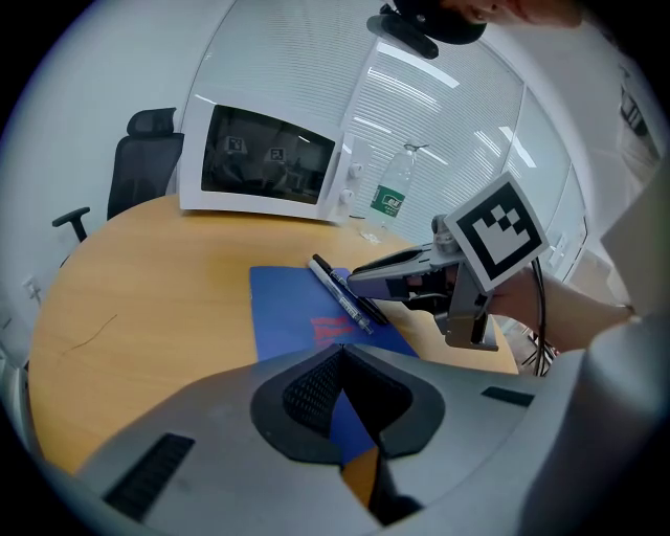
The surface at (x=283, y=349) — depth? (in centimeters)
11.9 centimeters.
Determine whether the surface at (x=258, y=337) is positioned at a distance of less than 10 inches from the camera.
Yes.
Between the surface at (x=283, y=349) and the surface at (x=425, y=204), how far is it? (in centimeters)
103.7 centimeters.
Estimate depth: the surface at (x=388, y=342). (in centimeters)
15.9 centimeters.
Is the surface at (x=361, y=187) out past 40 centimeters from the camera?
Yes.
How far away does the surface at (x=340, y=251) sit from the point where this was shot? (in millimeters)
331 millimeters.
